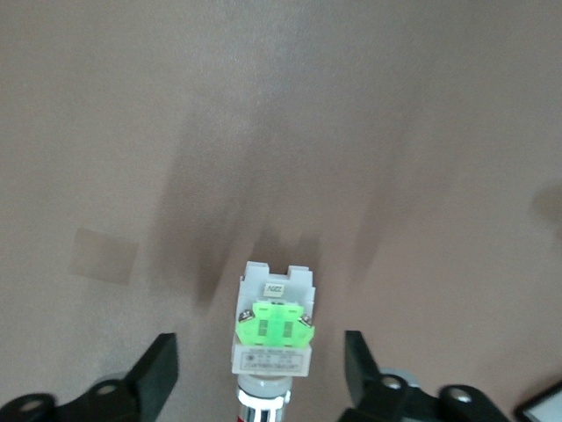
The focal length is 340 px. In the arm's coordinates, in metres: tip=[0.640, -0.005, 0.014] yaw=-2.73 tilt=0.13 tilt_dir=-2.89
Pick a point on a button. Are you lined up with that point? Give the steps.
Button: at (260, 364)
Spot straight below the gripper: (262, 343)
Error right in the image ≈ -0.002 m
Error up in the image ≈ -0.007 m
Image right, in the arm's axes = (cos(yaw), sin(yaw)) = (cos(-2.73), sin(-2.73)) = (-0.916, -0.400)
Image up, in the arm's axes = (-sin(yaw), cos(yaw)) = (0.400, -0.916)
Move = error right × image right + error up × image up = -0.002 × (-0.916, -0.400) + (-0.007) × (0.400, -0.916) = (-0.001, 0.007) m
Target = tip + move = (0.640, -0.005) + (-0.001, 0.007) = (0.639, 0.002) m
Length of the move = √((-0.001)² + 0.007²) = 0.007 m
Lined up (within 0.02 m)? 0.007 < 0.02, so yes
